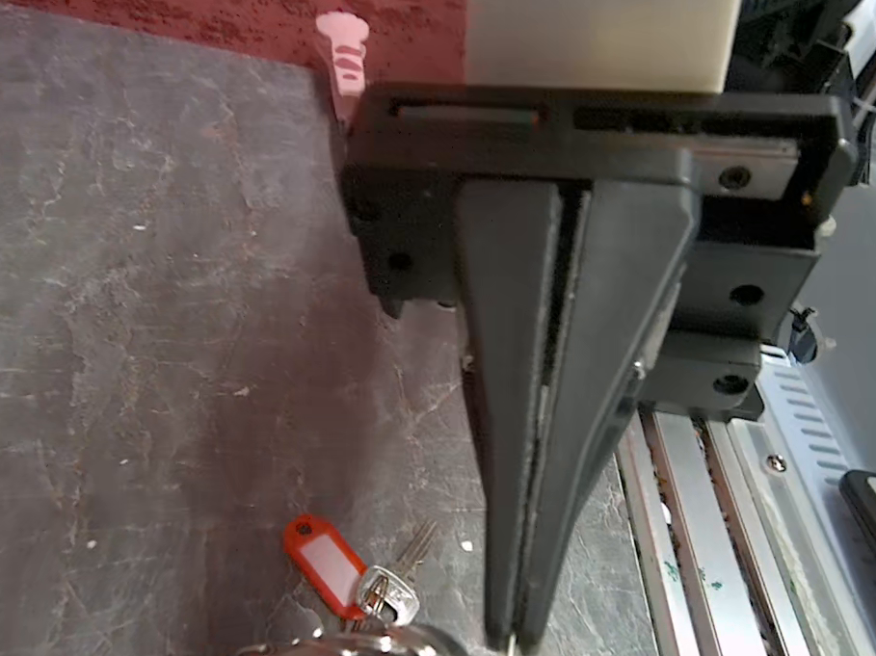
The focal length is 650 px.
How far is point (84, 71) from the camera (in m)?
0.496
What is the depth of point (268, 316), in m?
0.346
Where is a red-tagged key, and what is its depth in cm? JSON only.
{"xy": [318, 548], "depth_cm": 25.7}
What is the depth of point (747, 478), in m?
0.325
